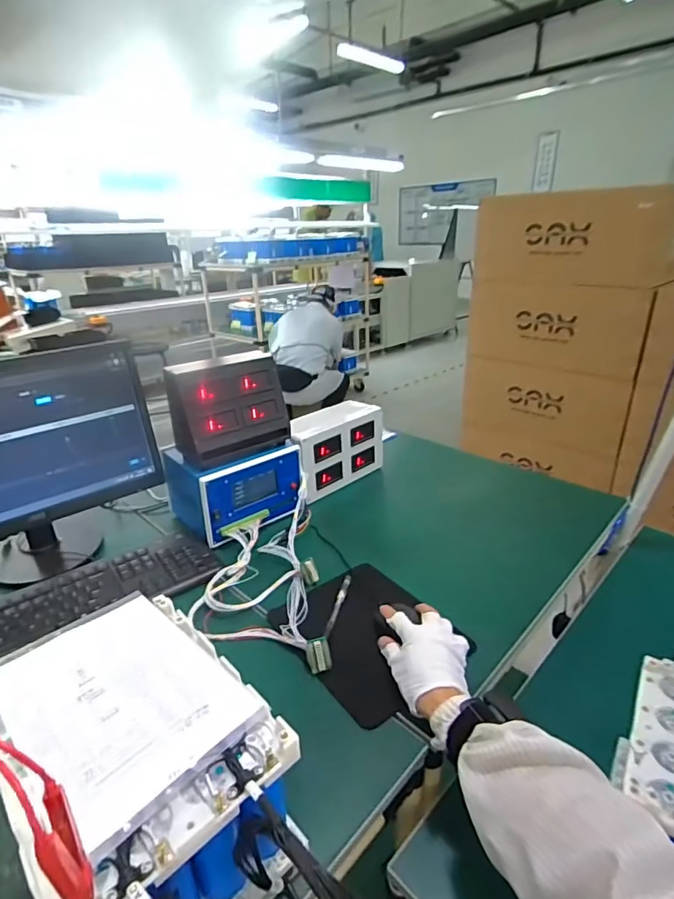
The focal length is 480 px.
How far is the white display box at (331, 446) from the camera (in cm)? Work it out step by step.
Edge pixels: (300, 460), (383, 431)
Actual size ~ 19.4 cm
Size in pixels = sqrt((383 - 300)**2 + (460 - 431)**2) = 88 px
Depth = focal length * actual size / size in pixels = 480 * 19.4 / 88 = 105.8 cm
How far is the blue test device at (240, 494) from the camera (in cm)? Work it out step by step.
Edge pixels: (166, 484), (300, 484)
Actual size ~ 26.3 cm
Size in pixels = 300 - 166 = 134 px
Depth = focal length * actual size / size in pixels = 480 * 26.3 / 134 = 94.2 cm
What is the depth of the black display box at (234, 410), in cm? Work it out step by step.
Edge pixels: (171, 421), (284, 401)
Actual size ~ 20.9 cm
Size in pixels = sqrt((284 - 171)**2 + (421 - 401)**2) = 115 px
Depth = focal length * actual size / size in pixels = 480 * 20.9 / 115 = 87.2 cm
